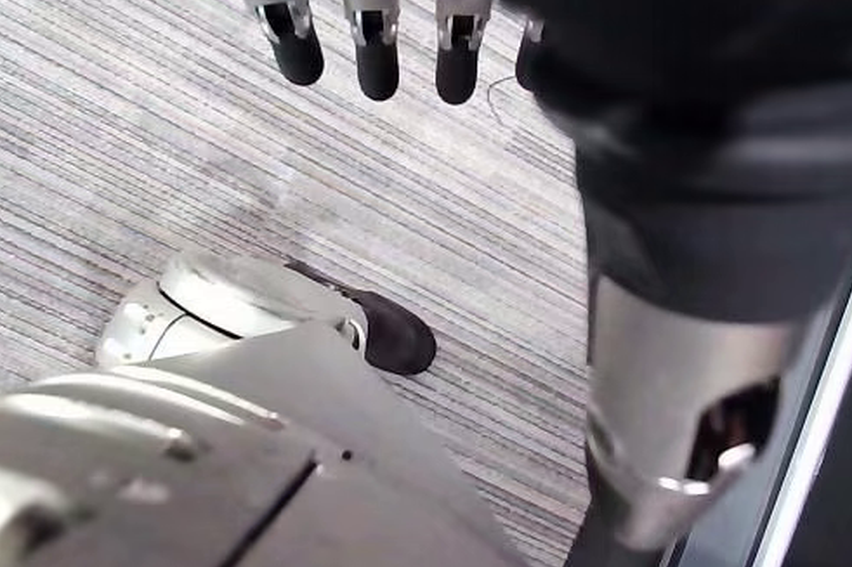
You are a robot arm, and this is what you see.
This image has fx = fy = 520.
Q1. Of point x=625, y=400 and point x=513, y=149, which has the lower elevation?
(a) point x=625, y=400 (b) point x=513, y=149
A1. (b) point x=513, y=149

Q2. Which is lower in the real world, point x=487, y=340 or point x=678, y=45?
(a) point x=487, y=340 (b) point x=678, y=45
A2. (a) point x=487, y=340

